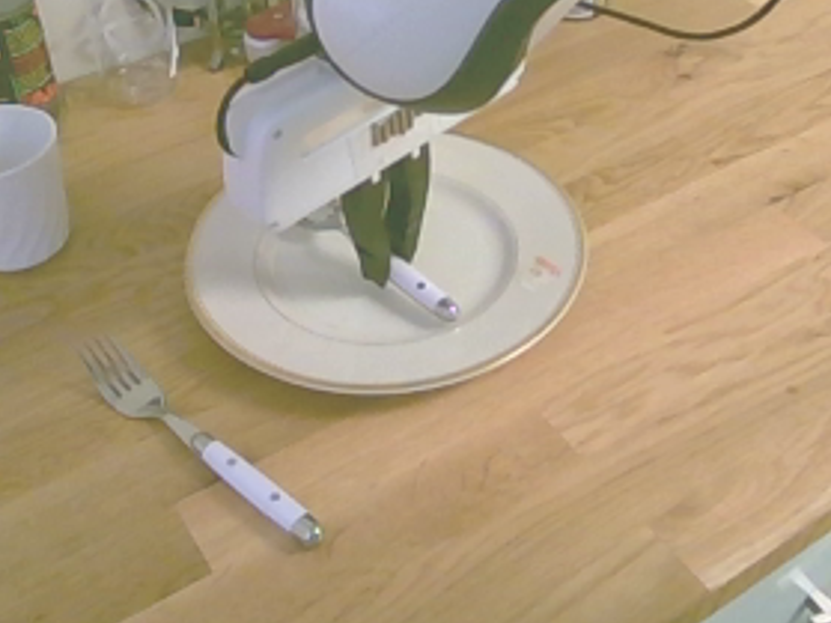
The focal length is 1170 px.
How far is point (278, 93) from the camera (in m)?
0.593
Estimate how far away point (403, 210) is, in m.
0.716
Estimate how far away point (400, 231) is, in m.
0.731
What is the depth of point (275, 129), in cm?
58.9
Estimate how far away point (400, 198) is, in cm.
71.2
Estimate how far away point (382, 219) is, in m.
0.702
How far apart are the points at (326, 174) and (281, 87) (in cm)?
6.0
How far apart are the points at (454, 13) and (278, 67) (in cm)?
17.5
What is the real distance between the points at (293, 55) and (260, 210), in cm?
8.4
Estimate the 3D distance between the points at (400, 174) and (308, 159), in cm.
9.4
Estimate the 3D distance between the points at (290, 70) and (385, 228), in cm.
14.7
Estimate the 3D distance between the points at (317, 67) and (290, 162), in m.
0.052
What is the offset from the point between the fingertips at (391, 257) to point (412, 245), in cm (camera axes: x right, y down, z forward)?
1.4, -0.8, -0.8
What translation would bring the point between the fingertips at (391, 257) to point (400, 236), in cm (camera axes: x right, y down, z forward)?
0.6, -1.4, -1.3
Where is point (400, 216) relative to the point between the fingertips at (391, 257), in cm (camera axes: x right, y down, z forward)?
0.7, -2.8, -2.5
